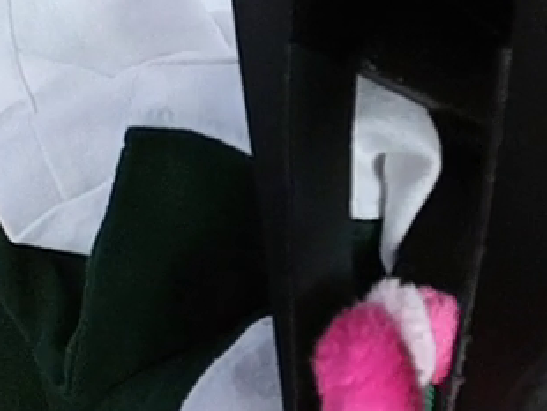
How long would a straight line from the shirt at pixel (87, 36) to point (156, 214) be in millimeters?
93
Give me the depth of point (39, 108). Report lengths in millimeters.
181
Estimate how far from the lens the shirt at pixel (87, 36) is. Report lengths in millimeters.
191
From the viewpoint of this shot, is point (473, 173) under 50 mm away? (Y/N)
N
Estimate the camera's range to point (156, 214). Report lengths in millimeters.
129
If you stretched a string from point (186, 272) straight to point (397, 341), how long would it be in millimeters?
80
